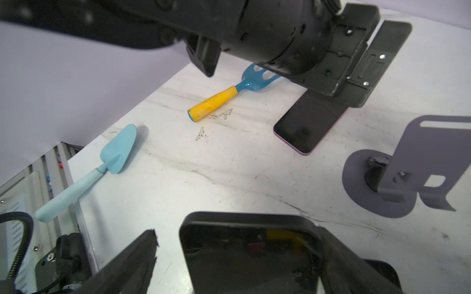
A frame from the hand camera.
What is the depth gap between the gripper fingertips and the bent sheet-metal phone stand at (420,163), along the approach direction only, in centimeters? 6.9 cm
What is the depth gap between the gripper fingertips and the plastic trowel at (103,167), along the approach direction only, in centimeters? 19.0 cm
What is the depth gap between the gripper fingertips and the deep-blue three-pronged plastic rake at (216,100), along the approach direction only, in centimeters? 24.8 cm
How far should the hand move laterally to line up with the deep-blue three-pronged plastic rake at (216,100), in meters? 0.033 m to the left
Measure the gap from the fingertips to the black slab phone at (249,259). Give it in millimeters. 15 mm
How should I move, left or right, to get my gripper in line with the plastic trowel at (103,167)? Left
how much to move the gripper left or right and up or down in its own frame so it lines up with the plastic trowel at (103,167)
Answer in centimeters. 24.1 cm to the left; 8.6 cm down
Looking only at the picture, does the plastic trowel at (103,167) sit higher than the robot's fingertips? Yes
